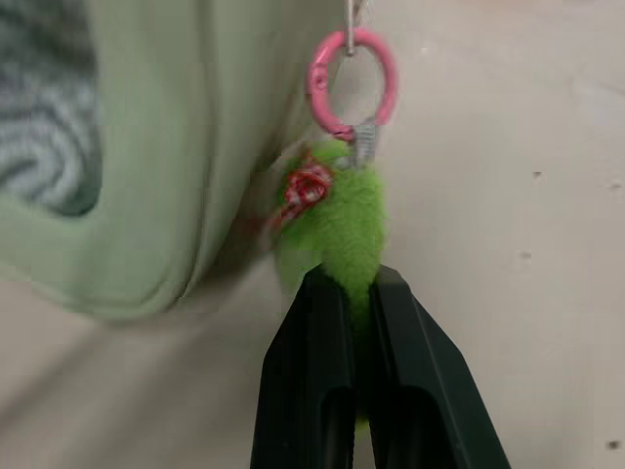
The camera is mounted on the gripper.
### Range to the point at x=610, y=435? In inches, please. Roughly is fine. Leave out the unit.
5

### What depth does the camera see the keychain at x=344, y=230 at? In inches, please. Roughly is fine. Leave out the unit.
3

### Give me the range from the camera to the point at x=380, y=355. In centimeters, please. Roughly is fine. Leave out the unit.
6

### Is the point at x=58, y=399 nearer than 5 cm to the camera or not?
No

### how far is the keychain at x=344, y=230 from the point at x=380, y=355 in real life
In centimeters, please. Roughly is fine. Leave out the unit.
3

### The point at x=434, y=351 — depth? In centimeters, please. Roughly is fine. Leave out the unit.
7

